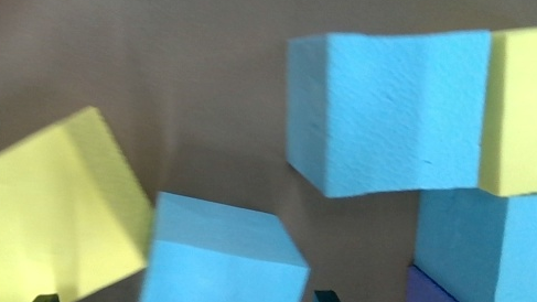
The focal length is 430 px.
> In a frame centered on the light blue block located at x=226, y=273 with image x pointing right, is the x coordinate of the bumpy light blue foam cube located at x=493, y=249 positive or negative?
positive
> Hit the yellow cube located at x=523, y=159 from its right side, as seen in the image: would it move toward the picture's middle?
yes
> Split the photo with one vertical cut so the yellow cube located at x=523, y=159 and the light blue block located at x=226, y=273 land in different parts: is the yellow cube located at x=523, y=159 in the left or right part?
right
